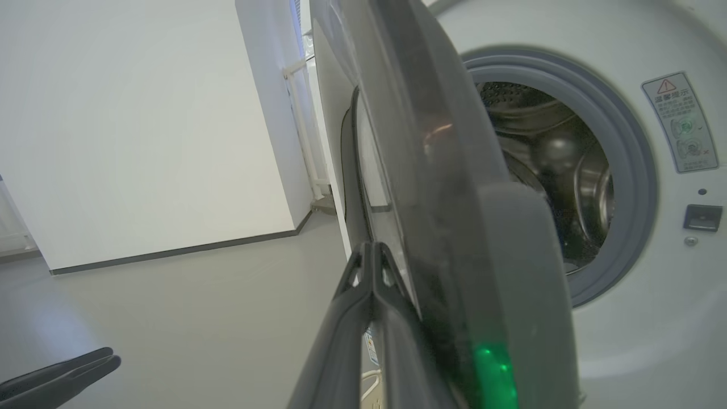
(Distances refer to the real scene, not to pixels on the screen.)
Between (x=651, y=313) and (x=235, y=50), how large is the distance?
1733 mm

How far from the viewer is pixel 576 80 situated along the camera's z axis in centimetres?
22.3

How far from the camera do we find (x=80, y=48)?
137.1 cm

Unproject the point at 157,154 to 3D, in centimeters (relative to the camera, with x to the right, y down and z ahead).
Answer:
(-117.8, -27.8, 156.5)

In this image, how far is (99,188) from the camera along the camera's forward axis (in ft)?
5.315

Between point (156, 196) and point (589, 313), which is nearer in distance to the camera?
point (589, 313)

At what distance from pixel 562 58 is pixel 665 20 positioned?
6.5 cm

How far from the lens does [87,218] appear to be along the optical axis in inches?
65.19

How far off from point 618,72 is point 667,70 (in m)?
0.029

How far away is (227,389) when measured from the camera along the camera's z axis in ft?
2.154

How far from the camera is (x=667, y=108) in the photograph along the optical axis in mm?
192

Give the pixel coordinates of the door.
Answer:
(443,170)

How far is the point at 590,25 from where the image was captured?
0.673 feet

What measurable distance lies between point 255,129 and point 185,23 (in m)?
0.624

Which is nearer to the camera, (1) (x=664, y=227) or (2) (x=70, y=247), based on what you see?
(1) (x=664, y=227)

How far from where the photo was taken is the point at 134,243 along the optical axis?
1.688 meters

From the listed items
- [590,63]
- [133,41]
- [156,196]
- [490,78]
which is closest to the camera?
[590,63]

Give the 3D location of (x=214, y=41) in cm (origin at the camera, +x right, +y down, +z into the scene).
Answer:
(-76.2, -82.9, 140.0)

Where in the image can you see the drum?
[568, 170]
